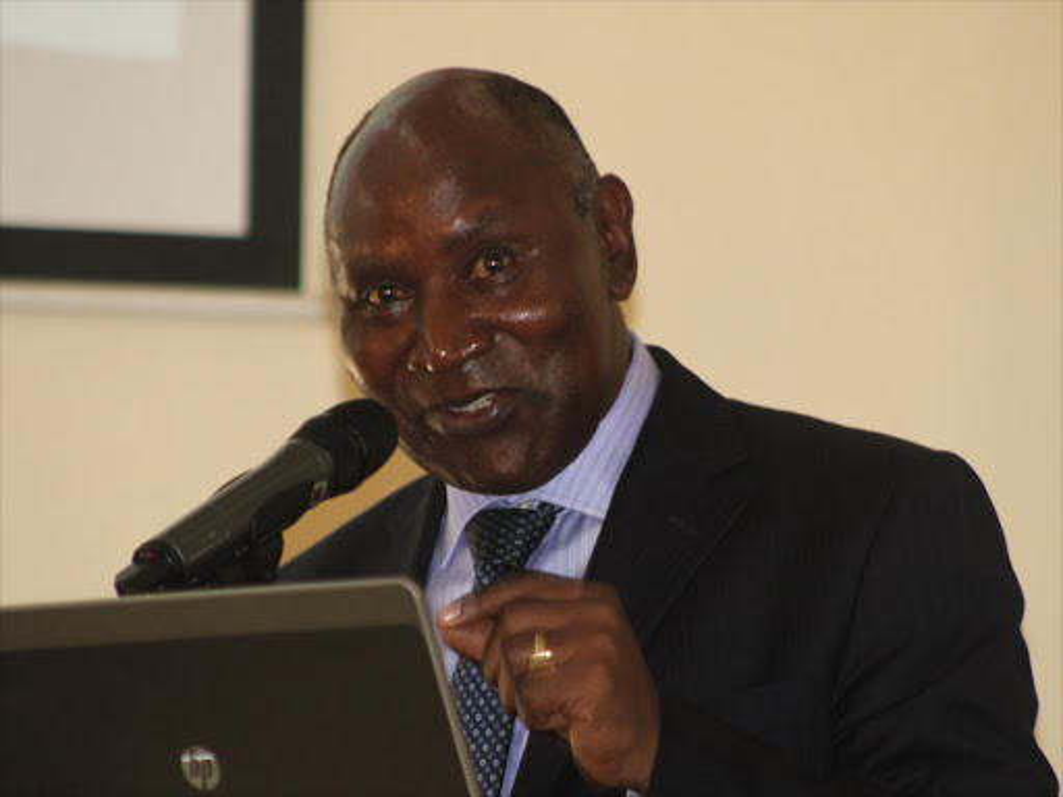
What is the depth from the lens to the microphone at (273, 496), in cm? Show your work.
Opposite edges: (124, 596), (383, 405)
Physical size across the line of sight ≈ 15.2 cm
Apparent size = sqrt((383 - 124)^2 + (596 - 405)^2) = 322 px
Focal length ≈ 6590 px
Distance = focal length * physical size / apparent size = 6590 * 15.2 / 322 = 311.1 cm
